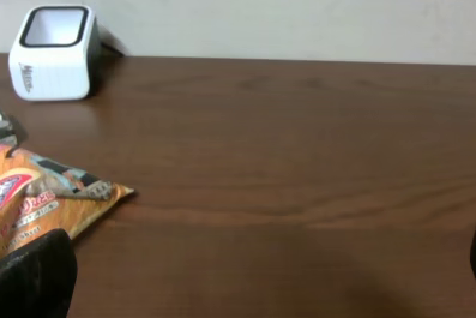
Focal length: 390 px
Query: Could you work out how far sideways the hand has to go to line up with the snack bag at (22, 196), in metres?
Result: 0.176 m to the left
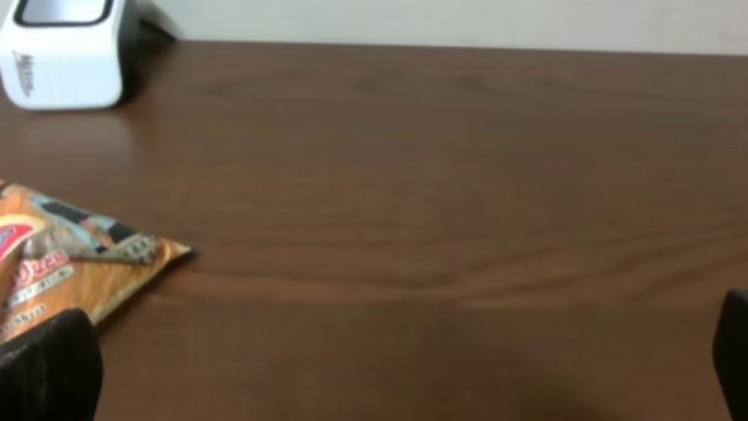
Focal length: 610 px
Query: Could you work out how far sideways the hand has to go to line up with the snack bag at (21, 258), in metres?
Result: 0.175 m to the left
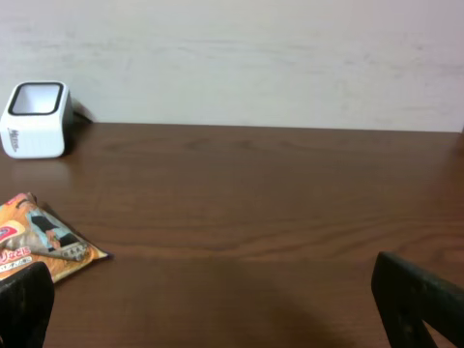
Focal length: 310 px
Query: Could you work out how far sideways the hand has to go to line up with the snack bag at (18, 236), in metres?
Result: 0.170 m to the left
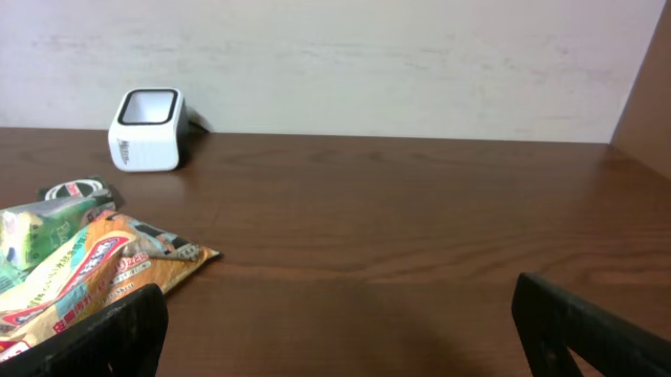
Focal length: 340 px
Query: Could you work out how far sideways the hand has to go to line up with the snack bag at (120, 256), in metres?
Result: 0.177 m to the left
